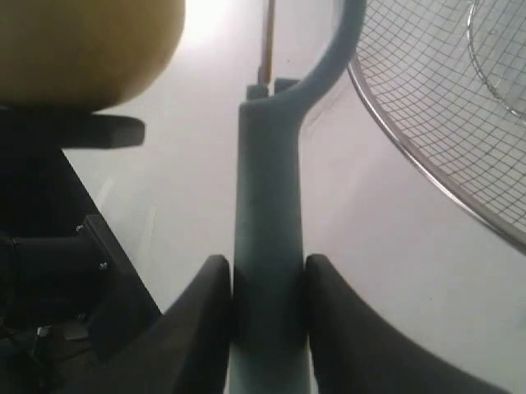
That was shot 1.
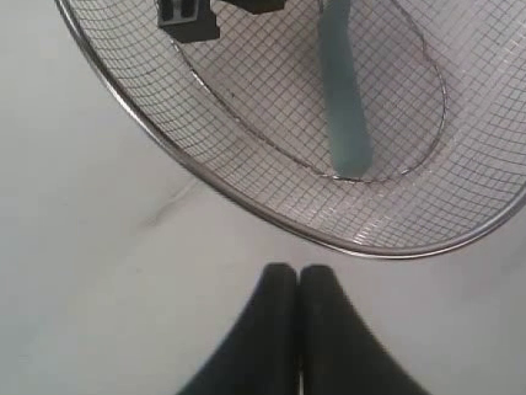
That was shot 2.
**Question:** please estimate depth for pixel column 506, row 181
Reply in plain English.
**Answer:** Roughly 12.4 inches from the viewpoint.

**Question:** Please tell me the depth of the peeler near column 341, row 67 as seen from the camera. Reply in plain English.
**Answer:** The depth is 14.1 inches.

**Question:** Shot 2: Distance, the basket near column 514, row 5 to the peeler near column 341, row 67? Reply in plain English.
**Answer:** Straight line: 4.0 inches.

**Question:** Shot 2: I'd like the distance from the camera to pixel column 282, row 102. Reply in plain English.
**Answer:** About 14.5 inches.

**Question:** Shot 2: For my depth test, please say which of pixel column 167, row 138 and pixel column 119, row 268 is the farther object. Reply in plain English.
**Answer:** It would be pixel column 119, row 268.

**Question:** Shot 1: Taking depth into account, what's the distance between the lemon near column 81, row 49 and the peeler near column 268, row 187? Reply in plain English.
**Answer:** Around 2.2 inches.

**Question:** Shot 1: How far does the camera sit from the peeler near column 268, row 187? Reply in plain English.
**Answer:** Roughly 4.4 inches.

